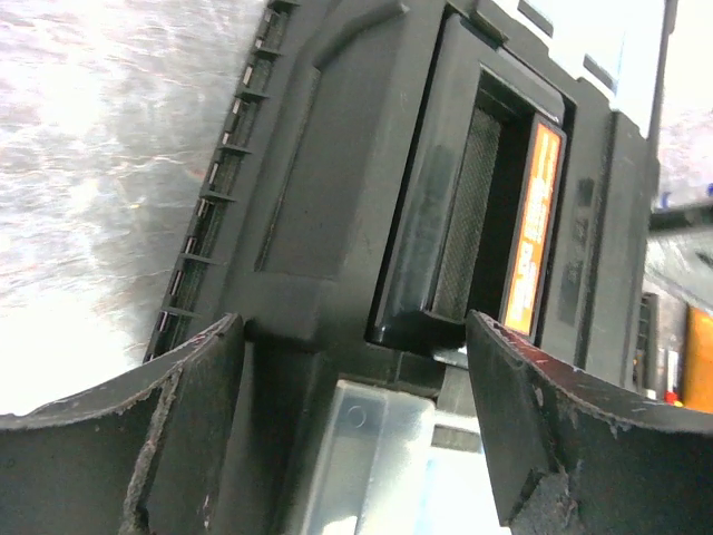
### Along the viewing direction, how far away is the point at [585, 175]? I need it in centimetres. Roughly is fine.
19 centimetres

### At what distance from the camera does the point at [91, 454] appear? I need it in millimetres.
62 millimetres

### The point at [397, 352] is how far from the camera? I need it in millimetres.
146 millimetres

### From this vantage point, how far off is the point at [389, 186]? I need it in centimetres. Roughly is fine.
15 centimetres

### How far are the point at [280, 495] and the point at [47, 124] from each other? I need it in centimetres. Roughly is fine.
27 centimetres

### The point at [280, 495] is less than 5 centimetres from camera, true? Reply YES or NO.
NO

